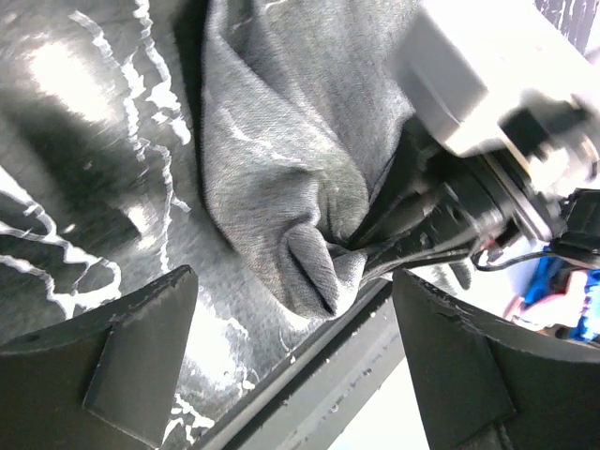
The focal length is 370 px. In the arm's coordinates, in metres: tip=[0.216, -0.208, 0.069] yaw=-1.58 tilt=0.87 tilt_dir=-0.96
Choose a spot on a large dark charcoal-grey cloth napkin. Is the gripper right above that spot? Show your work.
Large dark charcoal-grey cloth napkin: pixel (305, 107)
Where the gripper would land: (226, 237)
Gap right in the image ≈ 0.036 m
Gap up in the image ≈ 0.061 m
Image right, in the arm's axes = (cos(yaw), sin(yaw)) = (cos(-1.58), sin(-1.58)) = (-0.009, -1.000)
Image up, in the arm's axes = (-sin(yaw), cos(yaw)) = (1.000, -0.009)
Move = gap right × image right + gap up × image up = 0.036 × (-0.009, -1.000) + 0.061 × (1.000, -0.009) = (0.061, -0.037) m
Target = tip + move = (0.216, -0.208) + (0.061, -0.037) = (0.277, -0.245) m
Length of the move = √(0.061² + (-0.037)²) = 0.071 m
Lined up (within 0.02 m)? 0.071 ≥ 0.02, so no
